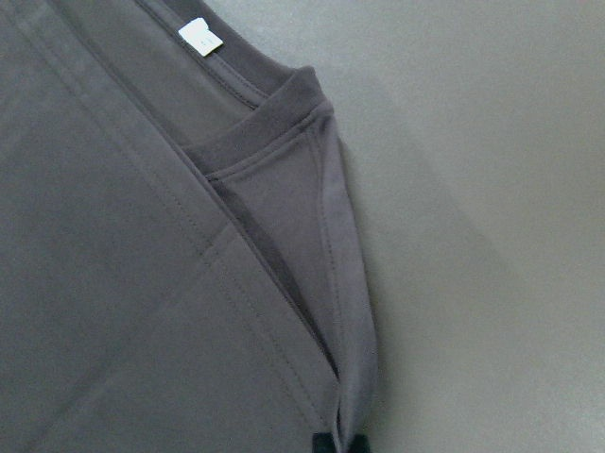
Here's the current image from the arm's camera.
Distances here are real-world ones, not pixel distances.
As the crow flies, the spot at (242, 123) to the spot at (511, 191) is 13.0 cm.
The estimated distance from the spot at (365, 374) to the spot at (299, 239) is 6.5 cm.
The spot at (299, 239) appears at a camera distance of 20.2 cm.
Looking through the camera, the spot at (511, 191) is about 19.9 cm away.
